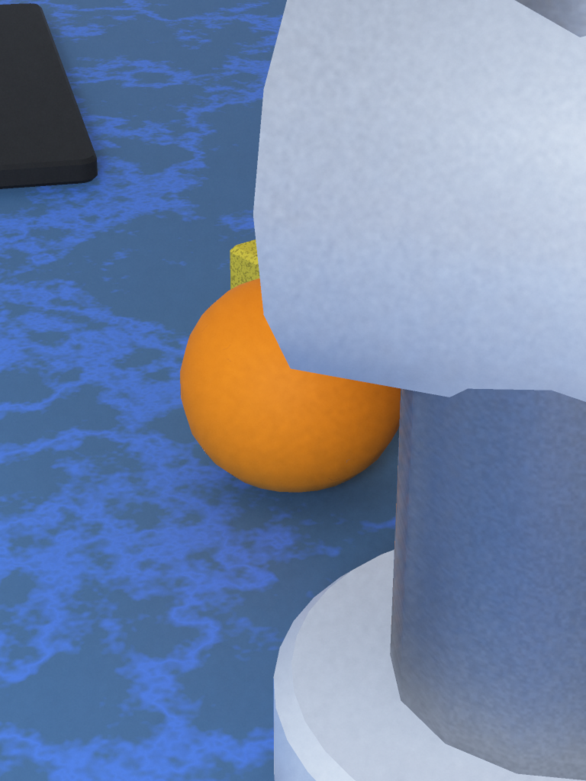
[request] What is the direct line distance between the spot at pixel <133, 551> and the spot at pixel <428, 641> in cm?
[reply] 15.3cm
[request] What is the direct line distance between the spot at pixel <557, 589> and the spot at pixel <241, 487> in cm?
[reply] 20.3cm
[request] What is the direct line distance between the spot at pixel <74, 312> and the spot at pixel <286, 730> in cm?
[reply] 30.5cm
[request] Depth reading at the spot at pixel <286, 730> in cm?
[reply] 32.9cm
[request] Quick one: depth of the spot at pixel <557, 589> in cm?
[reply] 29.0cm
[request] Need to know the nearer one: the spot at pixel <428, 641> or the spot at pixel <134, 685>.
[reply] the spot at pixel <428, 641>
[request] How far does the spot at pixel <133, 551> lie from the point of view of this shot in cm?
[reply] 44.9cm
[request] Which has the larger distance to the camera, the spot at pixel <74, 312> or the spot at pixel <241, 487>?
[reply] the spot at pixel <74, 312>
